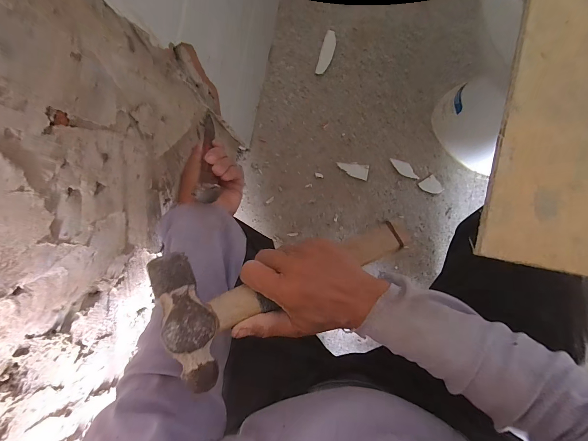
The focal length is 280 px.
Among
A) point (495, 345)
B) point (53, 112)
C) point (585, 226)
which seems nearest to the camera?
point (585, 226)

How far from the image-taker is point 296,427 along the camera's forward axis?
255 mm

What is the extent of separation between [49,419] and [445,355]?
1.191 ft

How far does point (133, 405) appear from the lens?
0.23m

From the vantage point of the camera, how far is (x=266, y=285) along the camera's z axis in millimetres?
248

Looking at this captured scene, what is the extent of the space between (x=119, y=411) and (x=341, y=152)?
1.868 ft

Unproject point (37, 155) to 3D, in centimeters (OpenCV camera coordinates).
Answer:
(-18.9, -4.8, 20.7)

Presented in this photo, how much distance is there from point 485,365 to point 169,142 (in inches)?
16.37

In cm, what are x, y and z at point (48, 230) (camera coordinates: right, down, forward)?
(-19.4, 0.8, 22.1)

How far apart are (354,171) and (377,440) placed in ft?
1.62

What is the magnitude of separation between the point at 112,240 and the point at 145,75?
7.11 inches

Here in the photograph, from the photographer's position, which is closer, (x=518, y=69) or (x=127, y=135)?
(x=518, y=69)

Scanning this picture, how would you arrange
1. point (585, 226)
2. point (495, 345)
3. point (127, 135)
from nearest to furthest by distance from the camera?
1. point (585, 226)
2. point (495, 345)
3. point (127, 135)

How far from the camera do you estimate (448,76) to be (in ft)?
1.99

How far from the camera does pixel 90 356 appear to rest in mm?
291

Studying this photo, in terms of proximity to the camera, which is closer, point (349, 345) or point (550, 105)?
point (550, 105)

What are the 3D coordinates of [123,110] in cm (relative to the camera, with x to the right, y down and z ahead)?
(-16.9, -10.9, 27.8)

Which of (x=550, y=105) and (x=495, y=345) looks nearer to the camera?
(x=550, y=105)

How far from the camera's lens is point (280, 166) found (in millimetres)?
651

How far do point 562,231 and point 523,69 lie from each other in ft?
0.38

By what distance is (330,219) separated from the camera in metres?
0.63

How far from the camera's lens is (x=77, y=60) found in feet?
0.73

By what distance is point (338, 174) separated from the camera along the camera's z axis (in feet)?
2.07
